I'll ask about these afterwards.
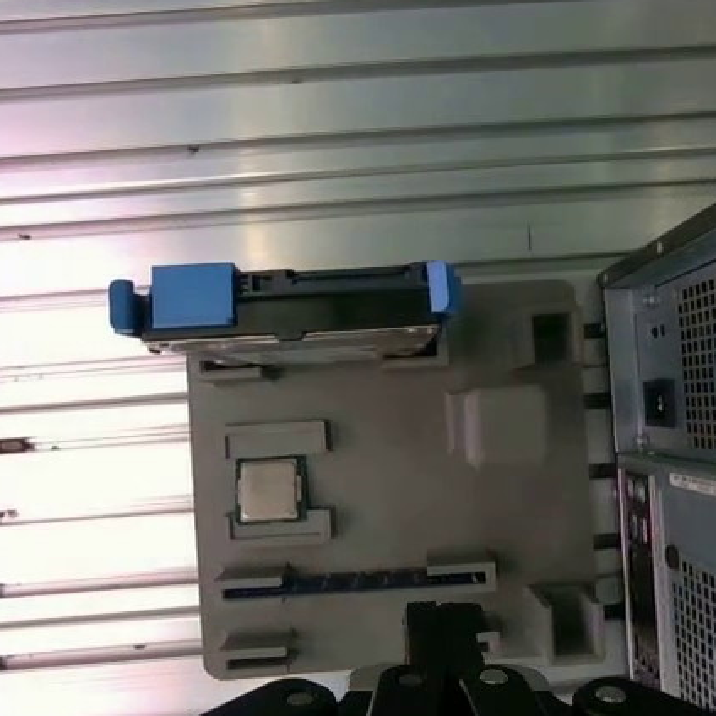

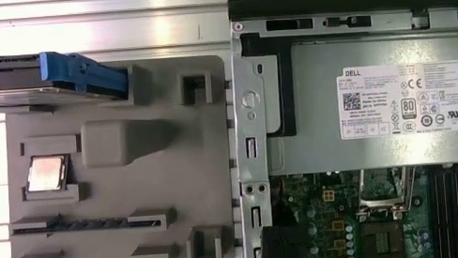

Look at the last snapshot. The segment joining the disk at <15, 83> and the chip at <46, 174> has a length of 167 millimeters.
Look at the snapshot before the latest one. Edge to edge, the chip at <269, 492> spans 36 millimeters.
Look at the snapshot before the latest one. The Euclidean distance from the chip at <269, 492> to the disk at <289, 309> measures 161 millimeters.
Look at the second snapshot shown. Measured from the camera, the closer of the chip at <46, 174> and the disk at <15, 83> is the disk.
